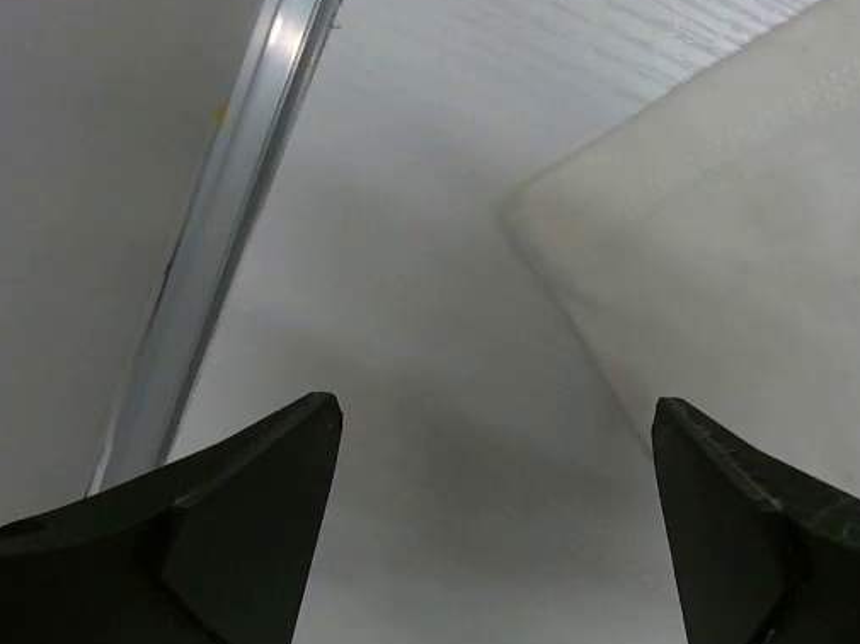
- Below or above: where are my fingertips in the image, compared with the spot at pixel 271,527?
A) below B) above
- B
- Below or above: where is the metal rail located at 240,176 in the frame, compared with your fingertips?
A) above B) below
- A
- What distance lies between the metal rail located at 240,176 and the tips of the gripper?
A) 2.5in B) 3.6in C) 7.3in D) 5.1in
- B
